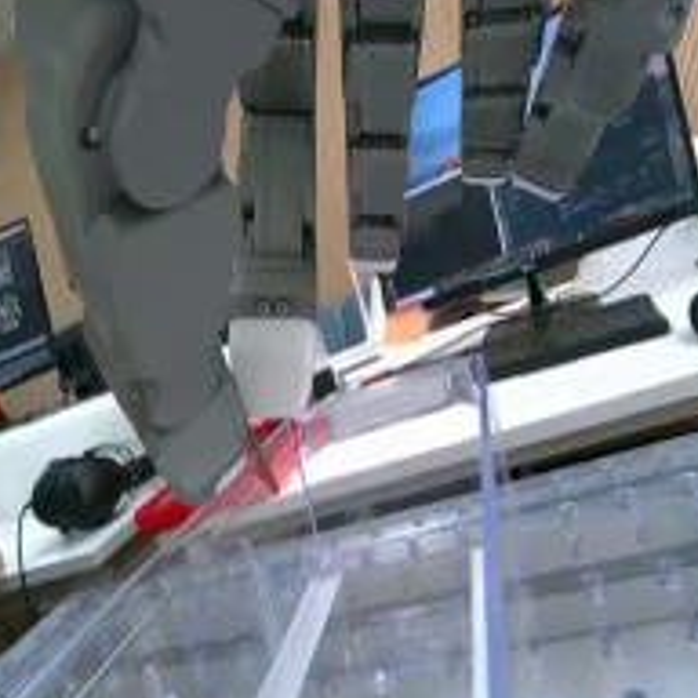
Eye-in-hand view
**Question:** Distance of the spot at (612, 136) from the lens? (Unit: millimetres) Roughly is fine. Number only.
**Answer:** 806

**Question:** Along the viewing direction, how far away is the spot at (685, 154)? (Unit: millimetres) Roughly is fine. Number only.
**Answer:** 765

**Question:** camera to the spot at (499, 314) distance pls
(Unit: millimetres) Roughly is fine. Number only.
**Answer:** 1060

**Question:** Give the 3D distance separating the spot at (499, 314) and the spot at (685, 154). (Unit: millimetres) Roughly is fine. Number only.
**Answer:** 399

